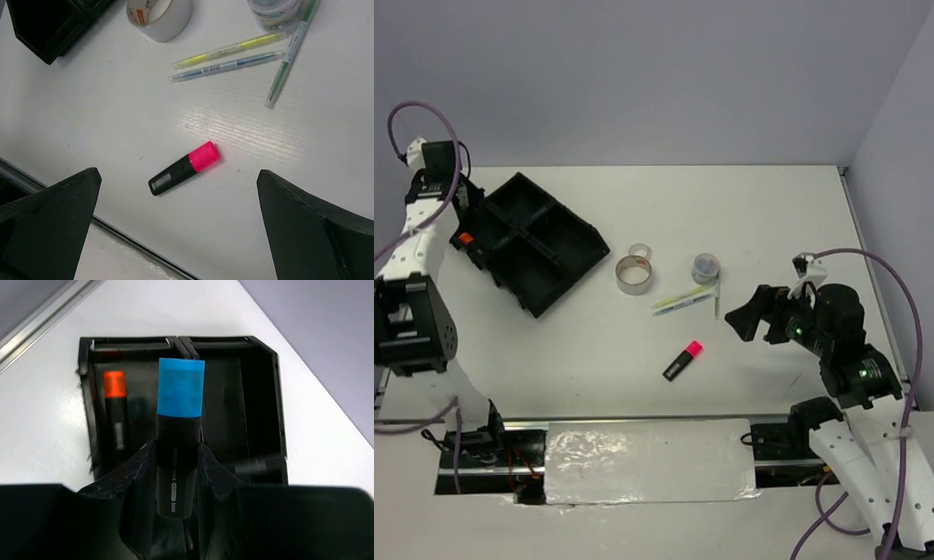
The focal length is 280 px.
claw tip to the pink-capped highlighter at (185,167) distance:
0.19 m
